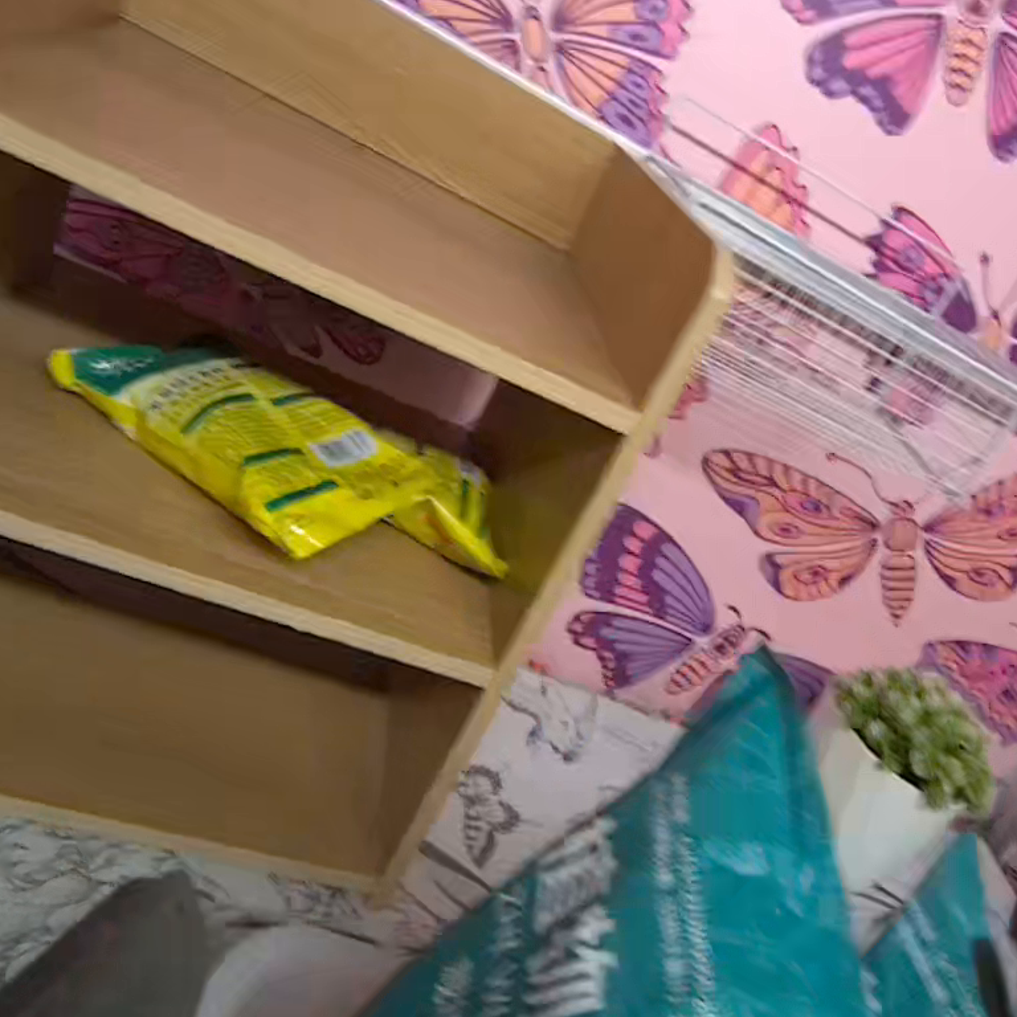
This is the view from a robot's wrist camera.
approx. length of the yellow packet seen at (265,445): 16.4 centimeters
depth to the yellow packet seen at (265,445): 44.0 centimeters
